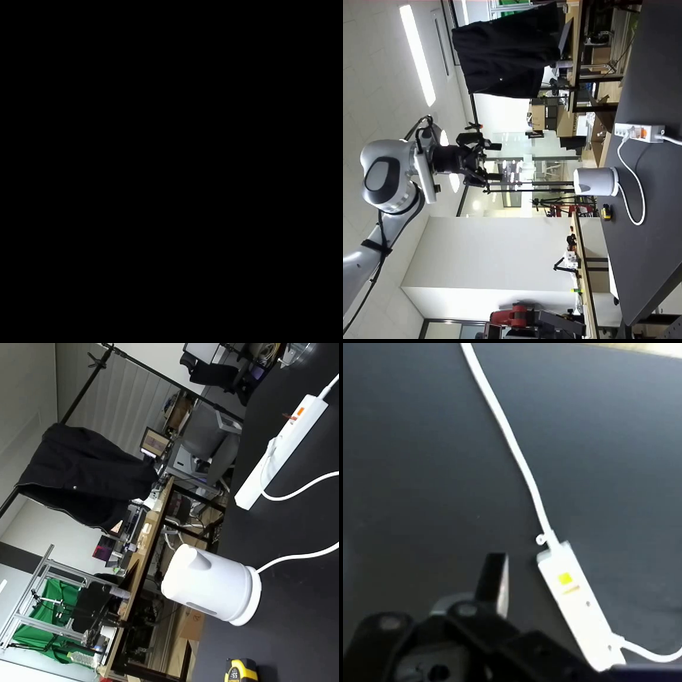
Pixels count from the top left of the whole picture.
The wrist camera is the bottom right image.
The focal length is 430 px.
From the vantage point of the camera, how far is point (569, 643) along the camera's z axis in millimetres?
675

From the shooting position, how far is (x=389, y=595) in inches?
25.55

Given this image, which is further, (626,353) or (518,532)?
(518,532)

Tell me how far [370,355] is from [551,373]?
0.743 ft

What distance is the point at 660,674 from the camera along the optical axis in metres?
0.093

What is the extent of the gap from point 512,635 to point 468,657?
0.064 ft

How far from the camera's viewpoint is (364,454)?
1.939ft

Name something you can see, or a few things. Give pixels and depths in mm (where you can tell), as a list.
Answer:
- black table [370, 438]: 585 mm
- switch [565, 579]: 610 mm
- thick white cord [505, 423]
- extension cable [580, 606]

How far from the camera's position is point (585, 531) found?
0.622 metres

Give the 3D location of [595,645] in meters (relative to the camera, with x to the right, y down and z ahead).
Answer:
(0.125, 0.199, 0.635)

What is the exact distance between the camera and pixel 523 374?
22.16 inches

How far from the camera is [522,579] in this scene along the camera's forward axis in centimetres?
64.3

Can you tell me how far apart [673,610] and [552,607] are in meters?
0.190

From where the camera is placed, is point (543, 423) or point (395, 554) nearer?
point (543, 423)

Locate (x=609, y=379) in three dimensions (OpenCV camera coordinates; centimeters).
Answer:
(12.7, -17.3, 56.4)

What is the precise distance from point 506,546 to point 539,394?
0.216 metres

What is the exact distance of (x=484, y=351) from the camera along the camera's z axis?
1.823ft

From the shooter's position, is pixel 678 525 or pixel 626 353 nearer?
pixel 626 353
